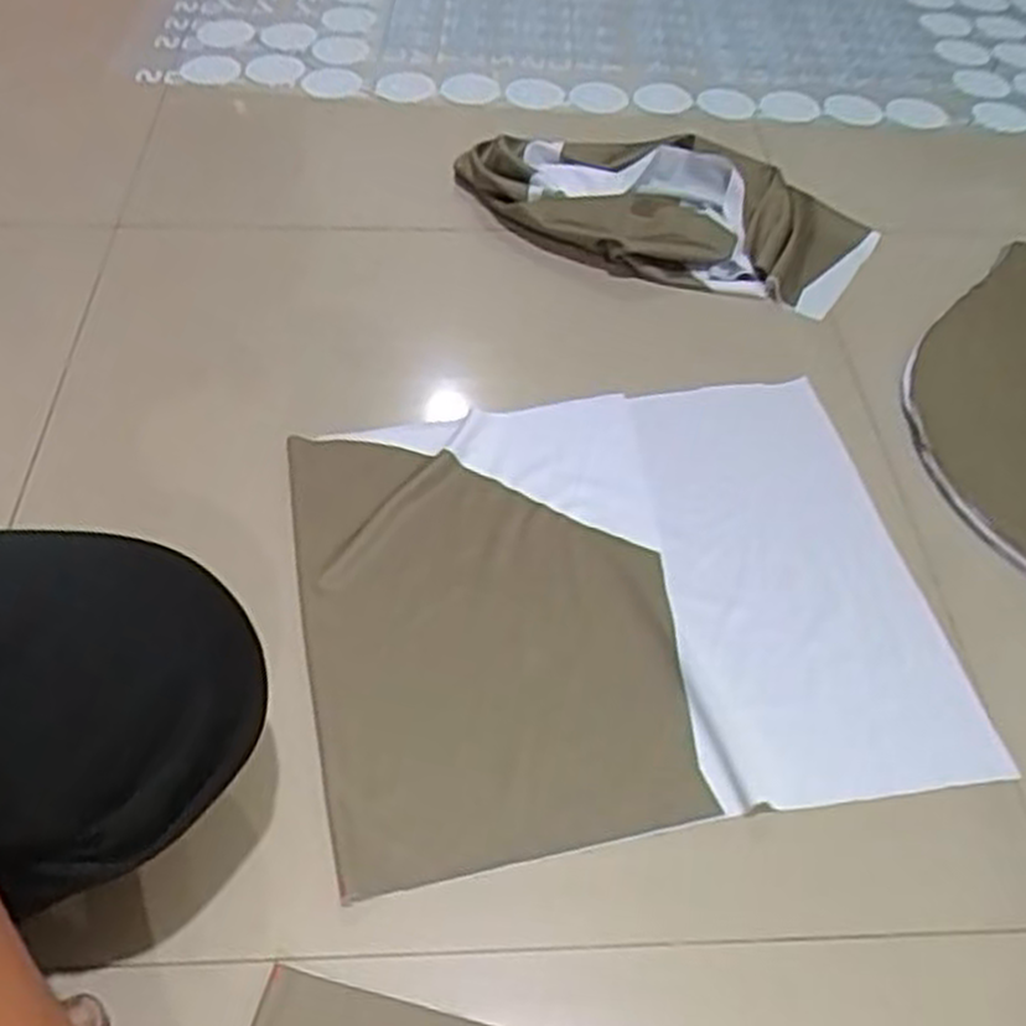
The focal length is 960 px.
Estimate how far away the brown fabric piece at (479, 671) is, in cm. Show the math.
Opposite edges: (300, 437), (404, 890)
Real size ≈ 28.9 cm
Size in pixels = √((404 − 300)² + (890 − 437)²) = 465 px
Distance from the camera = focal length × real size / size in pixels = 960 × 28.9 / 465 = 59.7 cm
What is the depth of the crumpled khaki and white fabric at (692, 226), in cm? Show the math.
Opposite edges: (454, 162), (872, 252)
Real size ≈ 38.7 cm
Size in pixels = √((872 − 454)² + (252 − 162)²) = 428 px
Distance from the camera = focal length × real size / size in pixels = 960 × 38.7 / 428 = 86.8 cm
